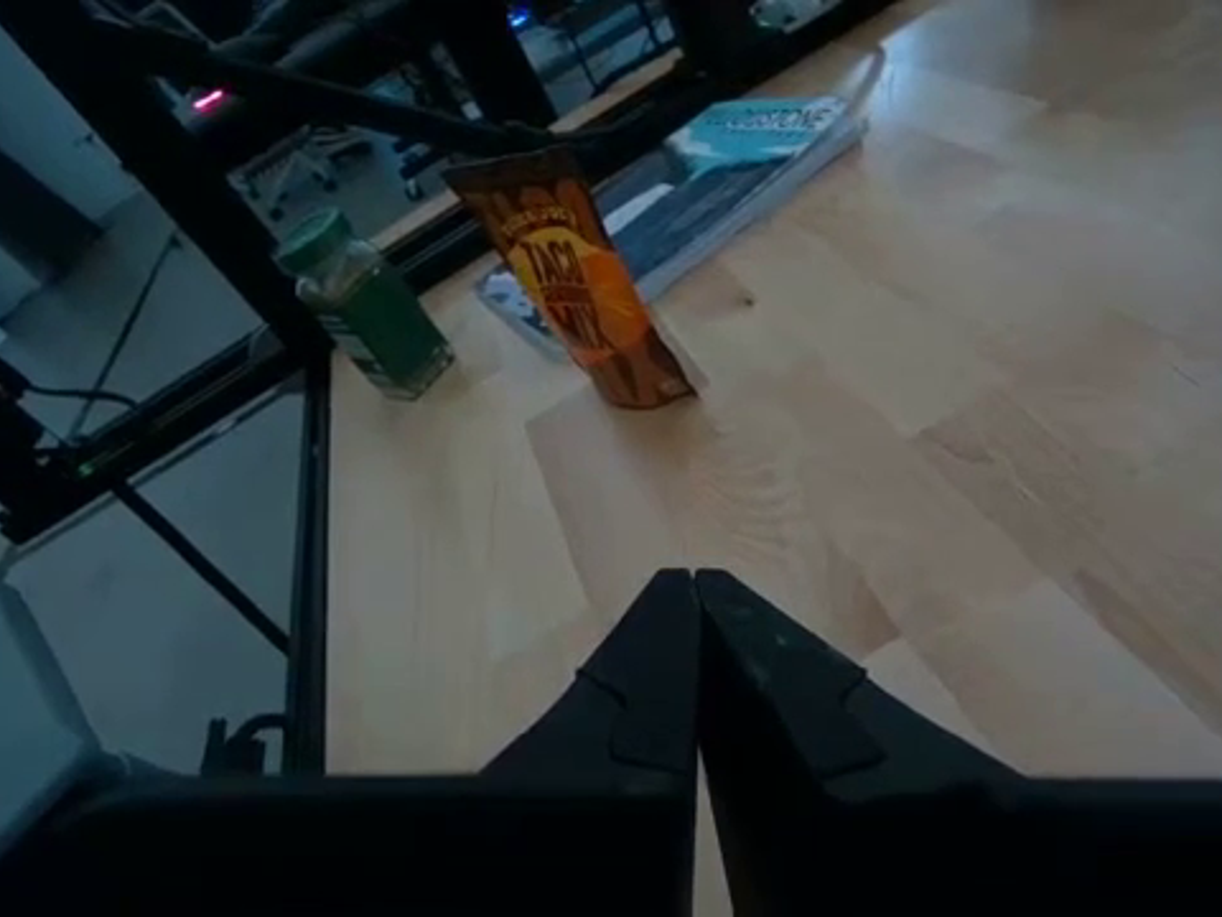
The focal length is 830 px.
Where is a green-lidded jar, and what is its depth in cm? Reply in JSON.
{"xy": [362, 301], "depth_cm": 45.9}
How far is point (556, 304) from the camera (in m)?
0.363
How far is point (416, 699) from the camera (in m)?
0.318
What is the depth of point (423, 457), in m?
0.441
